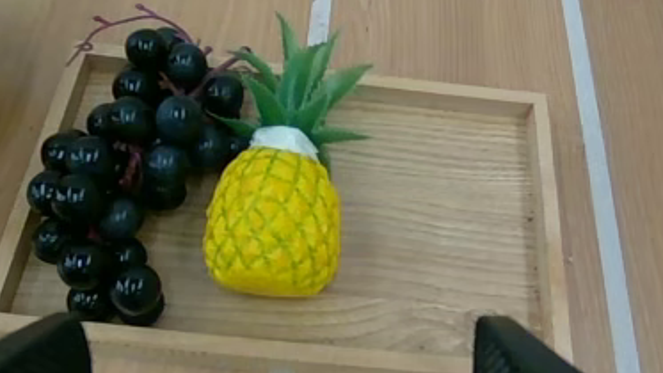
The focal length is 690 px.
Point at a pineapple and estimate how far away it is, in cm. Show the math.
Location: (274, 206)
Edge pixels: (262, 294), (307, 47)
Size in pixels = √((307 − 262)² + (294 − 47)²) = 251 px
Real size ≈ 11.3 cm
Distance from the camera = focal length × real size / size in pixels = 690 × 11.3 / 251 = 31.1 cm
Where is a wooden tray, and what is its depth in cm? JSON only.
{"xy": [452, 222], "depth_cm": 35.3}
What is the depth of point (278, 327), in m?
0.317
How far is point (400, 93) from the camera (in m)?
0.378
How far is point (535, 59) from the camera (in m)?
0.427
